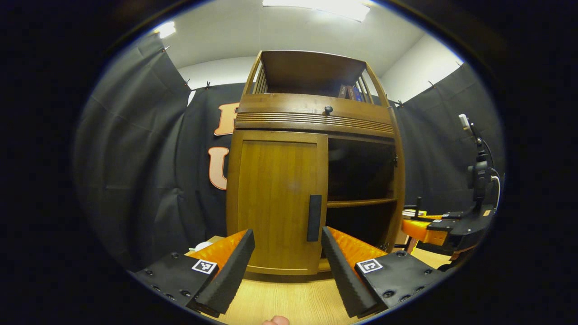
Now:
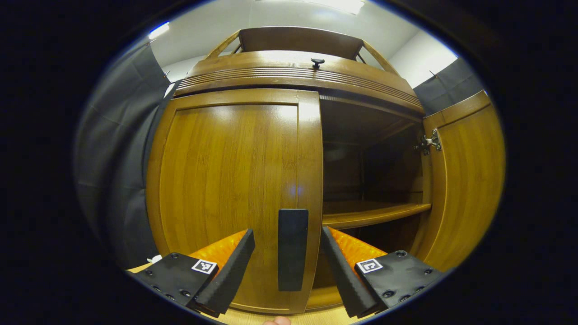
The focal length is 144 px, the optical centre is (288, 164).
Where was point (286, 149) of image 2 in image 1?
[310, 167]
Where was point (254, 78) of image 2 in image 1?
[290, 123]
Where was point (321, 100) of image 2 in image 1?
[329, 139]
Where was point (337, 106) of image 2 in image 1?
[339, 140]
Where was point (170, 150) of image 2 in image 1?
[244, 166]
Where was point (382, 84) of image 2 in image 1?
[370, 120]
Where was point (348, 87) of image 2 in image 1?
[346, 129]
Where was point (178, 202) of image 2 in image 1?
[252, 195]
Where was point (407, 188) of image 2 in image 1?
[384, 188]
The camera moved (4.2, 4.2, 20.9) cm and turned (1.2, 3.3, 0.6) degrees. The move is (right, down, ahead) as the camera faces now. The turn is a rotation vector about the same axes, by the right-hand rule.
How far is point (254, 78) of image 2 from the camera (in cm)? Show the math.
Match in image 1: (290, 123)
Lens distortion: too large to triangulate
Estimated depth ≈ 20.7 cm
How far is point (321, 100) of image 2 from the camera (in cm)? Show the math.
Match in image 1: (329, 139)
Lens distortion: too large to triangulate
Estimated depth ≈ 22.3 cm
